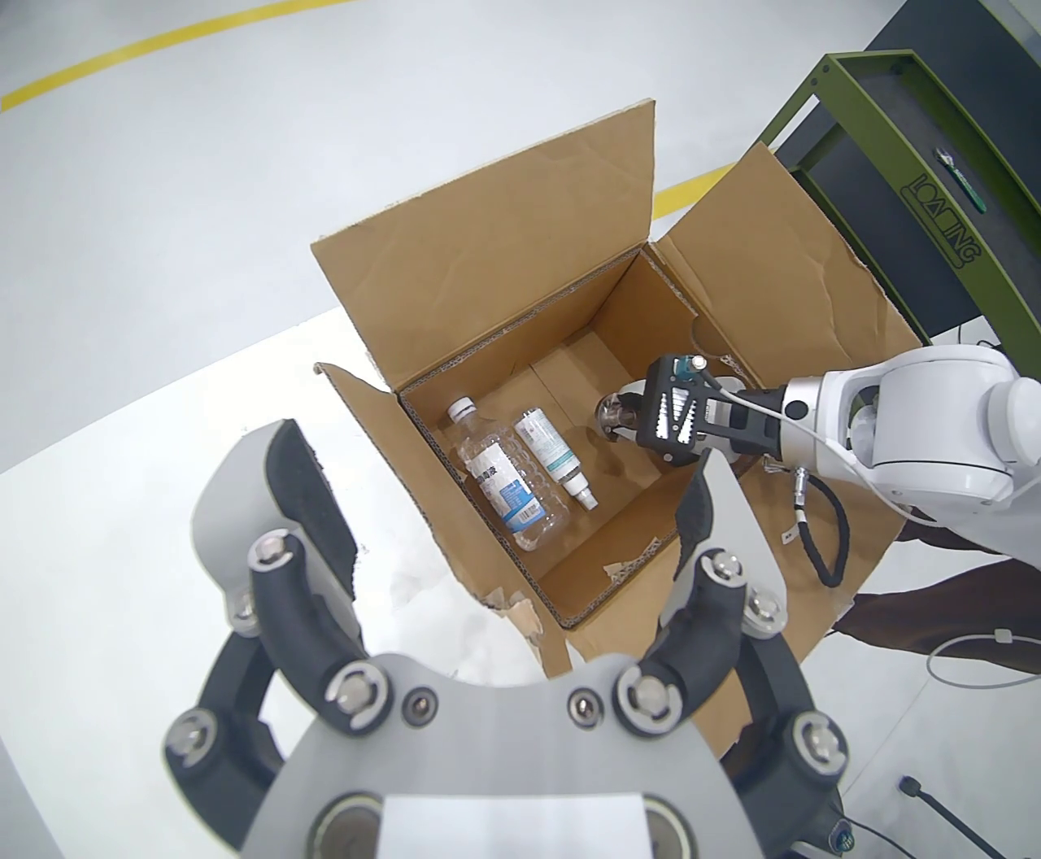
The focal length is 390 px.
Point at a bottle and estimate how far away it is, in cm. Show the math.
Position in the image: (511, 481)
Endpoints: (479, 486), (528, 454)
Apparent size = sqrt((528 - 479)^2 + (486 - 454)^2) = 59 px
Real size ≈ 6.4 cm
Depth = focal length * real size / apparent size = 390 * 6.4 / 59 = 42.3 cm
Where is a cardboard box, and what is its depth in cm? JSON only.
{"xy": [515, 287], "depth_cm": 33.1}
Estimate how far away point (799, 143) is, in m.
0.97
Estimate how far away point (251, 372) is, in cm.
44.9
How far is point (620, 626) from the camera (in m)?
0.29
